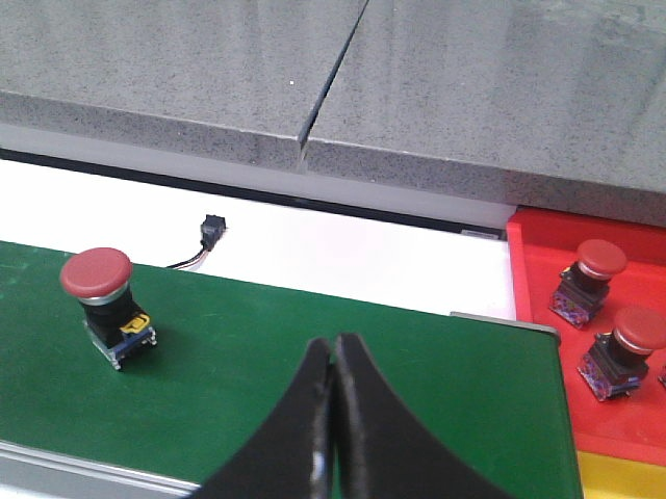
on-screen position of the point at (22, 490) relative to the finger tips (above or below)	below
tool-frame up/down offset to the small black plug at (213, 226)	down by 9.8 cm
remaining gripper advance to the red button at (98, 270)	16.6 cm
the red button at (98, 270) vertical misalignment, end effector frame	down by 4.9 cm
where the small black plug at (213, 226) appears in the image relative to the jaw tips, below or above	above
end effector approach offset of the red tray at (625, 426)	21.7 cm
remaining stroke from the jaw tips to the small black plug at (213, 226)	38.6 cm
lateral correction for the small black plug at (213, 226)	left
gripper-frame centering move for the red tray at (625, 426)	right by 21.8 cm and down by 19.8 cm
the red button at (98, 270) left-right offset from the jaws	left by 13.5 cm
